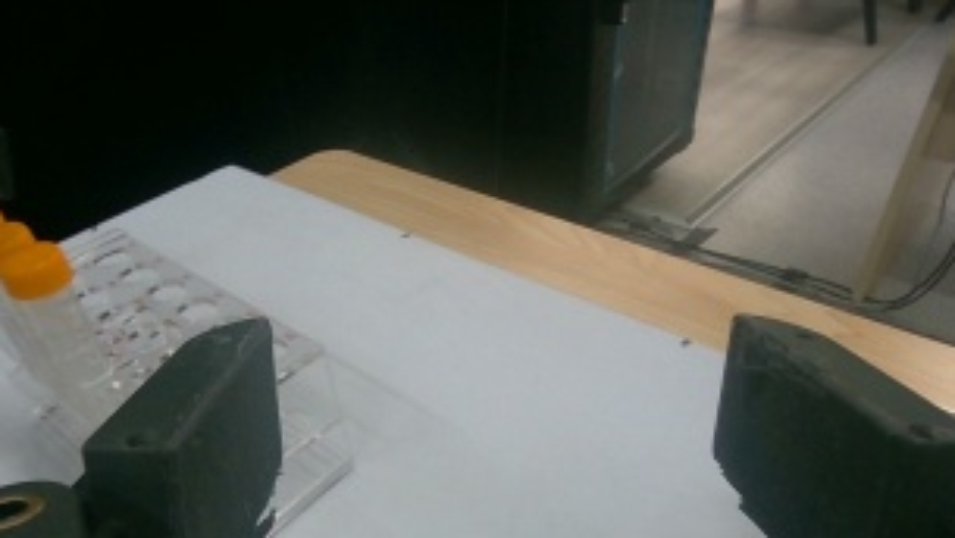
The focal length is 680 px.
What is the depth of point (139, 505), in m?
0.067
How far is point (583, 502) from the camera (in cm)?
28.4
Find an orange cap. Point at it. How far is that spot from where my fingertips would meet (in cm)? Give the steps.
Where the fingertips would meet: pixel (504, 408), depth ~ 11.2 cm
Orange cap: pixel (32, 267), depth ~ 22.4 cm
Forward = object depth - fingertip depth = 22.4 - 11.2 = 11.2 cm
Right of the fingertips ~ -14.7 cm
Down from the fingertips ~ -4.0 cm
Straight-line distance = sqrt(forward**2 + right**2 + down**2) = sqrt(11.2**2 + (-14.7)**2 + (-4.0)**2) = 18.9 cm
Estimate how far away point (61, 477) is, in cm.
31.4
